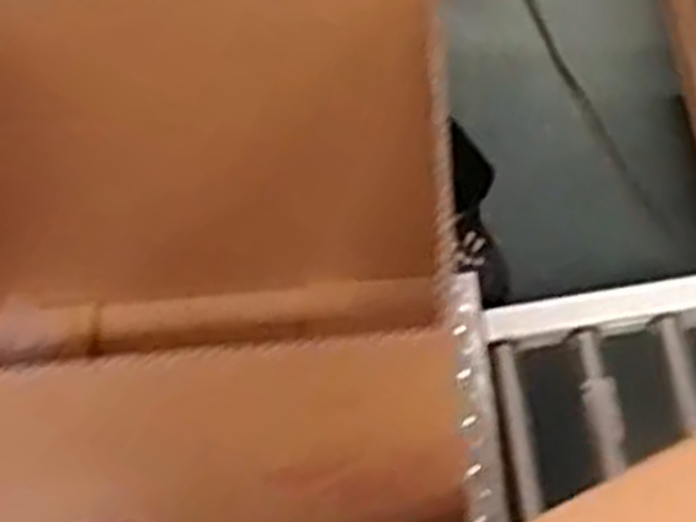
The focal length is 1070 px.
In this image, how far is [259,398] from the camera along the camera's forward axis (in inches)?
22.35

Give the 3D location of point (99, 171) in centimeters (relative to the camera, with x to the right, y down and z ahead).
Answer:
(-18.8, -7.2, 85.6)

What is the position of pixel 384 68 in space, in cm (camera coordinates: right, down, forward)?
(2.7, -13.4, 73.7)

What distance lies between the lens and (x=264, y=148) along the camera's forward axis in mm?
806

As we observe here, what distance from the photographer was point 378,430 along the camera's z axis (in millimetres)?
609

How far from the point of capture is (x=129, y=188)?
0.88 m

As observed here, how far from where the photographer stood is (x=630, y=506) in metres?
0.58

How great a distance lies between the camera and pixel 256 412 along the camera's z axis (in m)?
0.58

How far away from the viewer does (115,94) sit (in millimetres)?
768

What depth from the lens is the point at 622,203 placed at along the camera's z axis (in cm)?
153.6

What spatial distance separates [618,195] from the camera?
1.55 meters

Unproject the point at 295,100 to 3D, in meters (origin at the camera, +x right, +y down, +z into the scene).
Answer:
(-0.034, -0.115, 0.760)
